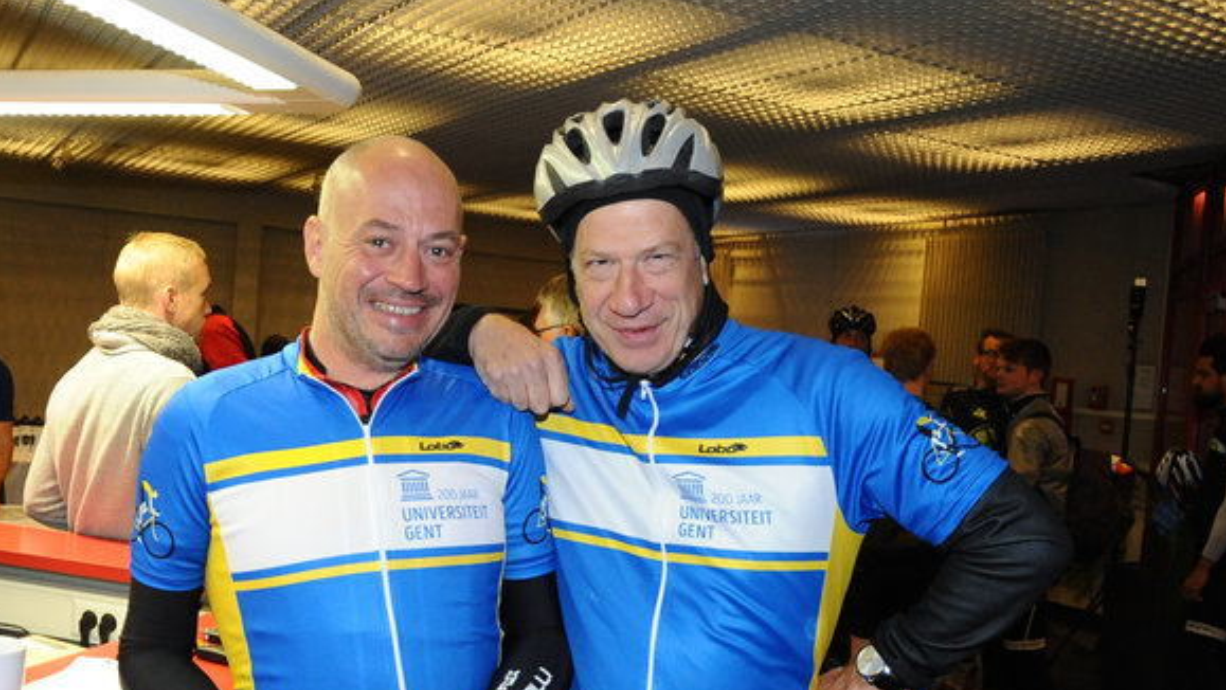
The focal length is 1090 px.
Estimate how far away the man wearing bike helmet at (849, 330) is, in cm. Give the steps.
Edge pixels: (852, 304), (852, 349)
Actual size ≈ 22.1 cm
Size in the image = 349 − 304 = 45 px
Depth = focal length × actual size / size in the image = 1090 × 22.1 / 45 = 535.3 cm
